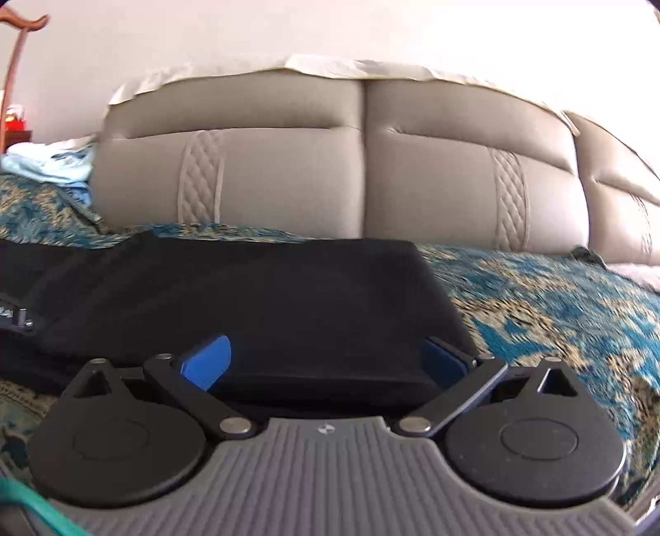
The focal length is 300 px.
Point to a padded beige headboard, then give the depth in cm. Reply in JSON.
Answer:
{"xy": [288, 177], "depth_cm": 58.9}

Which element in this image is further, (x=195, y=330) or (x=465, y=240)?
(x=465, y=240)

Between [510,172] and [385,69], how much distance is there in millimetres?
390

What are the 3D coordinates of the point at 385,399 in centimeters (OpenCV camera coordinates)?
(2.5, 6.1, 12.4)

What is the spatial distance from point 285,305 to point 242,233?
0.374 meters

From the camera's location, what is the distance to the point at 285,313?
202 millimetres

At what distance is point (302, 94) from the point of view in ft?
2.047

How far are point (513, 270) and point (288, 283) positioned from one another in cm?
29.6

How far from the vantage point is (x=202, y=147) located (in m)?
0.581

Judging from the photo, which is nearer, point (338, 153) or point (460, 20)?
point (338, 153)

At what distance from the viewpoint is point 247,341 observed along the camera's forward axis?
0.551ft

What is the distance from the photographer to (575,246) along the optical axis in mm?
610

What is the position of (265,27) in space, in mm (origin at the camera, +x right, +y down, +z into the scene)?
(-182, -683, 701)

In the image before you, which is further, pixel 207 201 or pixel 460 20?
pixel 460 20

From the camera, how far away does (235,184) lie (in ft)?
1.894

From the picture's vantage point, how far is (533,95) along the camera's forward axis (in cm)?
65.1

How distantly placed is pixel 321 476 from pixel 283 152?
2.014 ft

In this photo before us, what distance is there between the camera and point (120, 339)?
0.488 feet
